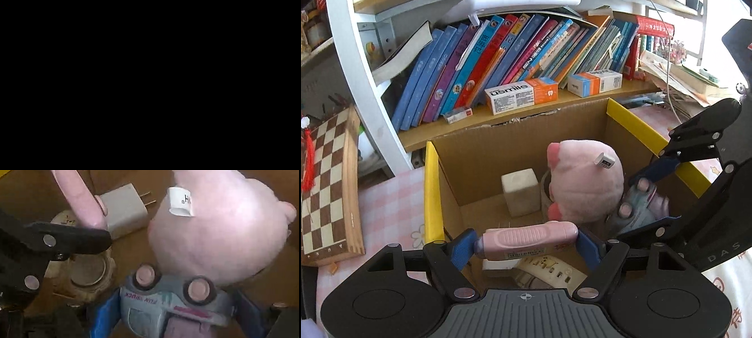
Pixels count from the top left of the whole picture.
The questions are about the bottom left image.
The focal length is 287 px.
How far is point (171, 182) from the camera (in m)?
0.314
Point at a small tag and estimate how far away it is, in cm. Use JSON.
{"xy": [181, 200], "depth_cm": 14.5}
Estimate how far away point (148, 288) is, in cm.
12.3
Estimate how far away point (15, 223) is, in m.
0.119
